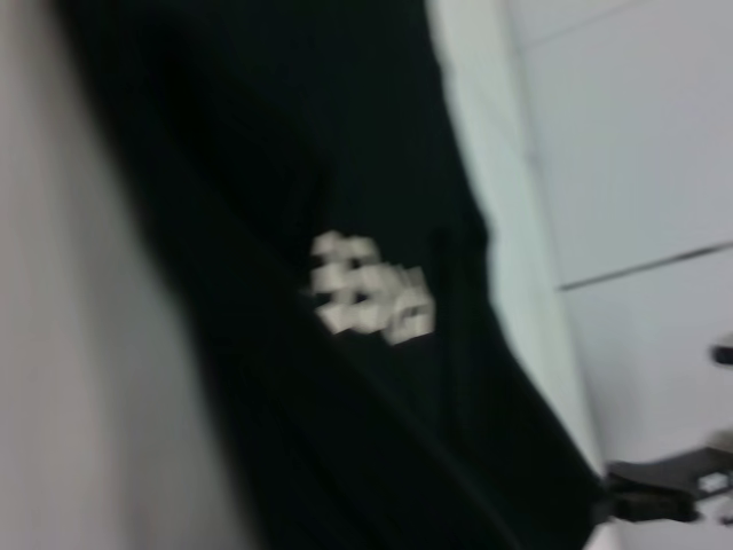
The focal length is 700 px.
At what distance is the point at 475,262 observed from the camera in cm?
59.1

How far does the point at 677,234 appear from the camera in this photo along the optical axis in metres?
0.919

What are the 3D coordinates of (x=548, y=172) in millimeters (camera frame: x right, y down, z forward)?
(275, -155, 1019)

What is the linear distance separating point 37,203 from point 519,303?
1.917 ft

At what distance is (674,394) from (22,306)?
0.871 meters

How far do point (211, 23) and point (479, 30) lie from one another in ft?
2.140

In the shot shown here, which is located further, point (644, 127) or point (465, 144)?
point (644, 127)

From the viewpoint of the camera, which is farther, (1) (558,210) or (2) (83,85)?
(1) (558,210)

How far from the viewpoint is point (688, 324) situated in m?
0.900

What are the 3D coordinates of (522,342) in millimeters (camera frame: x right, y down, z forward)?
(164, 63, 699)

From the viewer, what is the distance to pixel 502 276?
691mm

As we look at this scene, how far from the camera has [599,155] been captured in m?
0.984

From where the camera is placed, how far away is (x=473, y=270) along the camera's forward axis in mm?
584

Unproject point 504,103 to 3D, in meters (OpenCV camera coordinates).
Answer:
(0.192, -0.231, 0.923)

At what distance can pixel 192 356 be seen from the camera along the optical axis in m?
0.253

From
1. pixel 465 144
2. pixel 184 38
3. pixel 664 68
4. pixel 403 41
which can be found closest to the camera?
pixel 184 38

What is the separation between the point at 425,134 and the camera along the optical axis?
0.556m

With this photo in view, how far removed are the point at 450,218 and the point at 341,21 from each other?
184 millimetres

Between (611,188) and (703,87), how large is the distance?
0.170 metres

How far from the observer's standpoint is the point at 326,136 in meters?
0.392

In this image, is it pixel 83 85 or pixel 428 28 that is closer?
pixel 83 85

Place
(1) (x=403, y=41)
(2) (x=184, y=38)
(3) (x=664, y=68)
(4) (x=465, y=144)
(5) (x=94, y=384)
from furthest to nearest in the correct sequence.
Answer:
(3) (x=664, y=68) → (4) (x=465, y=144) → (1) (x=403, y=41) → (2) (x=184, y=38) → (5) (x=94, y=384)

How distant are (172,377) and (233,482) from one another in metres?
0.047
